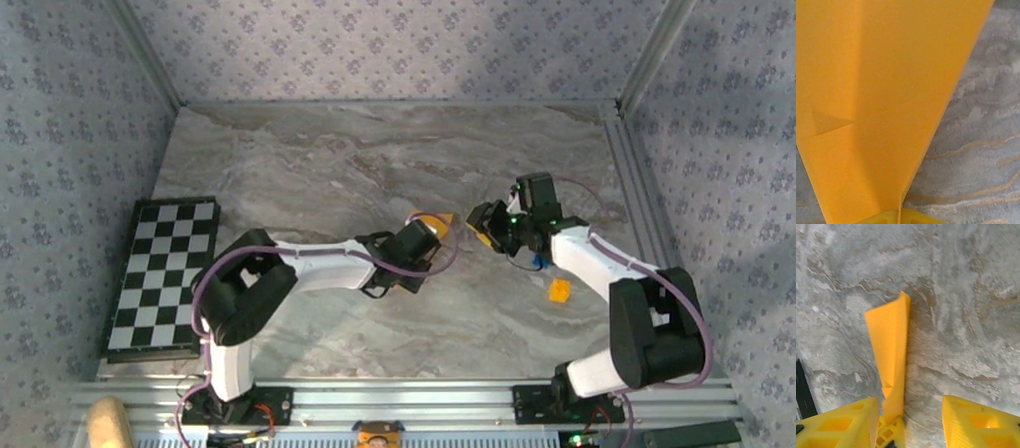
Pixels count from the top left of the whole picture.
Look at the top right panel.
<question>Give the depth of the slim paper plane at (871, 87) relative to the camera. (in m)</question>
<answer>0.096 metres</answer>
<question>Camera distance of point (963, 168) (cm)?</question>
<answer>9.7 centimetres</answer>
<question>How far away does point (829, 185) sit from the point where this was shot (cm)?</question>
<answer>9.3 centimetres</answer>
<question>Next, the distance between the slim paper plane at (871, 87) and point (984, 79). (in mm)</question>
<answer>43 millimetres</answer>
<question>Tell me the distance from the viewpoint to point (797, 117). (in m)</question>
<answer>0.096 metres</answer>
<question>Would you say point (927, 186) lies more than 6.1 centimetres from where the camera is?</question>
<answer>Yes</answer>
